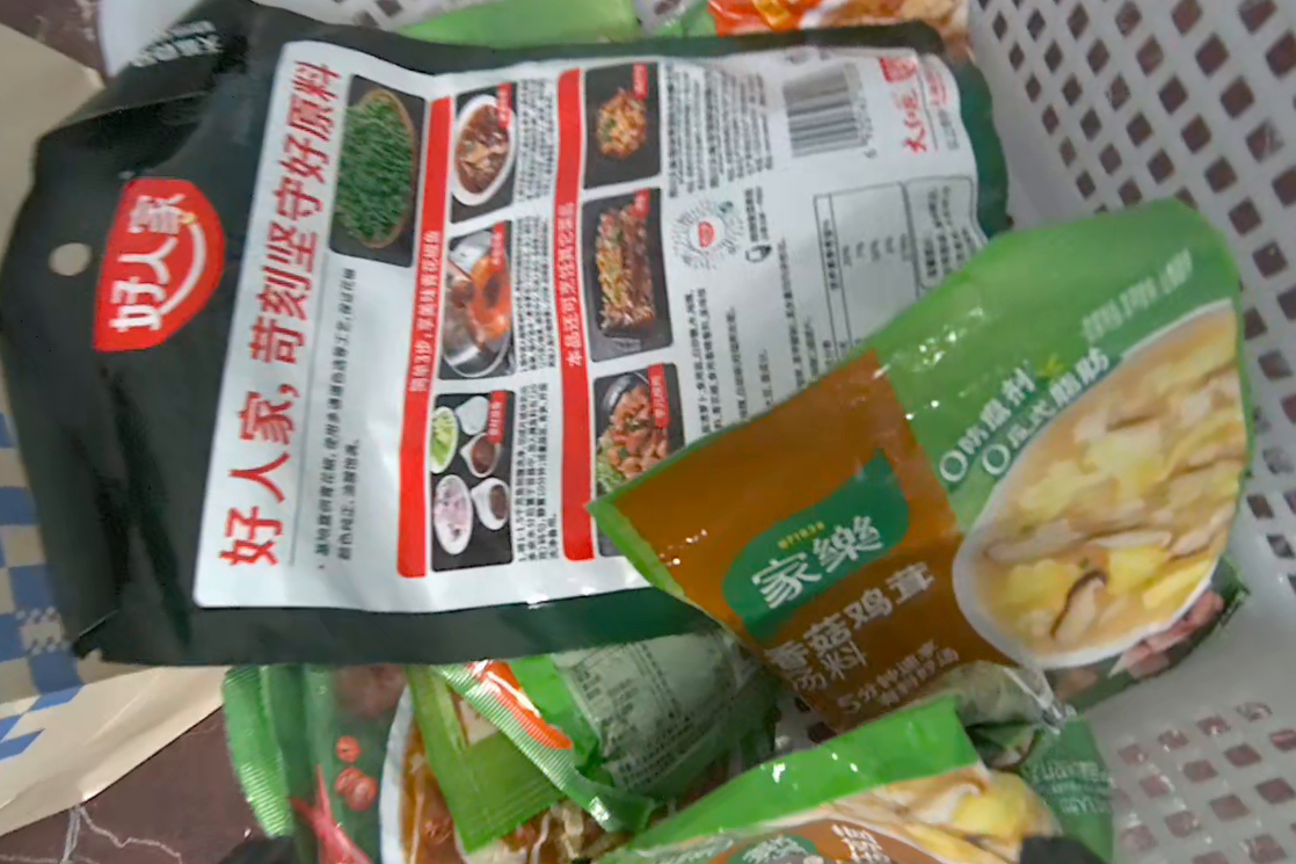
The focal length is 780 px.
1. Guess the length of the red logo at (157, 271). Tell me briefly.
Estimated 4.5 centimeters.
